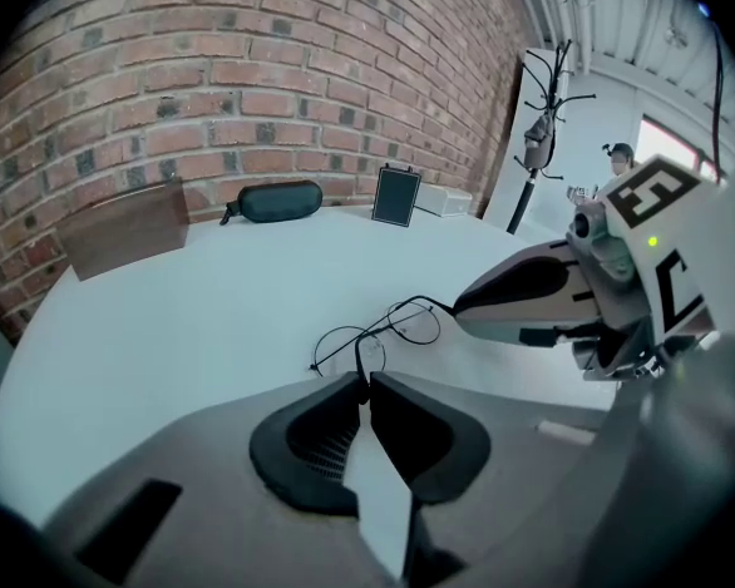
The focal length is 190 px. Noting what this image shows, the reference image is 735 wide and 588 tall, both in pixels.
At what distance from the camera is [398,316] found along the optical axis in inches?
7.57

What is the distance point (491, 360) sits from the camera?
6.53 inches

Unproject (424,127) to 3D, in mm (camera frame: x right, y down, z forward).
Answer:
(198, -562, 492)

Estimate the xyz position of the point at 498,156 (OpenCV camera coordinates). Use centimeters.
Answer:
(90.7, -92.8, 95.3)

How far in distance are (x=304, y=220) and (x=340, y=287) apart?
22.4cm

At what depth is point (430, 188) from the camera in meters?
0.55

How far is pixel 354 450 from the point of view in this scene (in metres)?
0.10

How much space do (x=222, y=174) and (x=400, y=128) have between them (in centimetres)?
50.1

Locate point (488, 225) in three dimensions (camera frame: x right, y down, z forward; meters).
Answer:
(0.480, -0.266, 0.647)

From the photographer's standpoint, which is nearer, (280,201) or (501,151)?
(280,201)

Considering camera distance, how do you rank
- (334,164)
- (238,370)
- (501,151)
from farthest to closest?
(501,151) → (334,164) → (238,370)

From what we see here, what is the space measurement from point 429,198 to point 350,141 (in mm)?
310

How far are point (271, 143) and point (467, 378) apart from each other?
0.49 metres

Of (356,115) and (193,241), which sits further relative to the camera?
(356,115)

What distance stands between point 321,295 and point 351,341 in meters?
0.06

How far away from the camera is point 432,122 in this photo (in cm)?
49.4

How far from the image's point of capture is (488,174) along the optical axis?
99.4 centimetres

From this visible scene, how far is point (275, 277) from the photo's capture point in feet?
0.67

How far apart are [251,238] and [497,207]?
4.561 ft

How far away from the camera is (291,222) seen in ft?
1.09

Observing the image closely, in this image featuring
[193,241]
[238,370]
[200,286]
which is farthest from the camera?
[193,241]

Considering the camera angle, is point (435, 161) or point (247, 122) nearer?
point (247, 122)

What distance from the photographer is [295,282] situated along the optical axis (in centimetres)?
20.4
